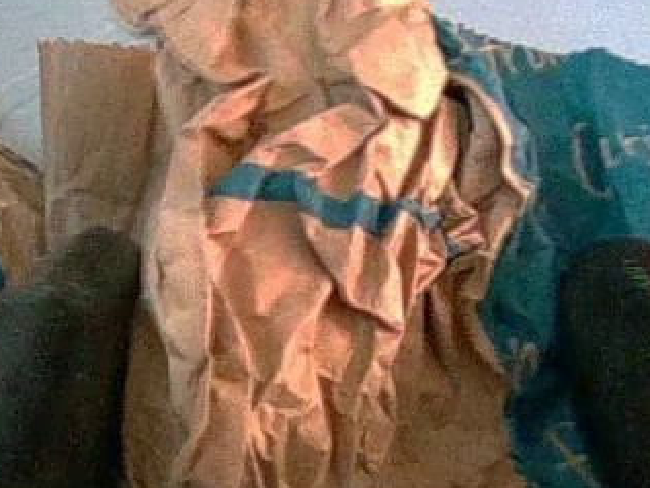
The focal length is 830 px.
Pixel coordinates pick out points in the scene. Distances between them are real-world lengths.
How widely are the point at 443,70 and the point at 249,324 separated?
3.9cm

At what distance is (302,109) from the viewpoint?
9.2 centimetres

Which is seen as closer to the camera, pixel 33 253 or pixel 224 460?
pixel 224 460

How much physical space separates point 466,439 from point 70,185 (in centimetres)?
5.9

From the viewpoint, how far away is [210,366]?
0.248 ft

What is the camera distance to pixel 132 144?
108 millimetres

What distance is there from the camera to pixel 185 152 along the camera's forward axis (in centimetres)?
8.7

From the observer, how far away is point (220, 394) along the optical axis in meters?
0.077

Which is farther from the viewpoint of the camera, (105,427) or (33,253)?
(33,253)

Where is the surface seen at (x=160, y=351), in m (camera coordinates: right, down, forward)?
(-0.016, 0.010, 0.080)

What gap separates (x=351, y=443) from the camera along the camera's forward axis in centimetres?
8.2

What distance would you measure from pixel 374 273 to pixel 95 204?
0.042m

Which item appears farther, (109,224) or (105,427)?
(109,224)

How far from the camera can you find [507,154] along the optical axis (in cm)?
9.7

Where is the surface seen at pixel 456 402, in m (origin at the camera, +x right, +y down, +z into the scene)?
(0.014, 0.017, 0.092)

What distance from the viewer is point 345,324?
8.5 centimetres

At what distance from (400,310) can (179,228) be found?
2.4cm

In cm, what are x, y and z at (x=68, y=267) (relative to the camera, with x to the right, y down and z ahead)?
(-2.5, 0.2, 8.1)

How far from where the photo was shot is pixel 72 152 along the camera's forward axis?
0.360 ft

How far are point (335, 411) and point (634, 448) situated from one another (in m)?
0.028
